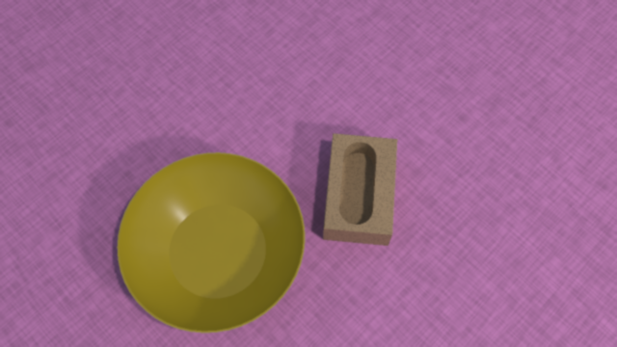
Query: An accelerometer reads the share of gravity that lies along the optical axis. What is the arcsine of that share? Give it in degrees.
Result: 67
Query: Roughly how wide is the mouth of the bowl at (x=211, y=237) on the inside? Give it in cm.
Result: 13.0
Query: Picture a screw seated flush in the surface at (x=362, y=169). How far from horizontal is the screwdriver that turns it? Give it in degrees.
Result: 90
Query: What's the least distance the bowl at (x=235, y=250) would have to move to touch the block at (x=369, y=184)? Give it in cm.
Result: 1.6
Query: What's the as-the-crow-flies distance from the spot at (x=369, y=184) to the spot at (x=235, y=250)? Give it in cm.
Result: 11.5
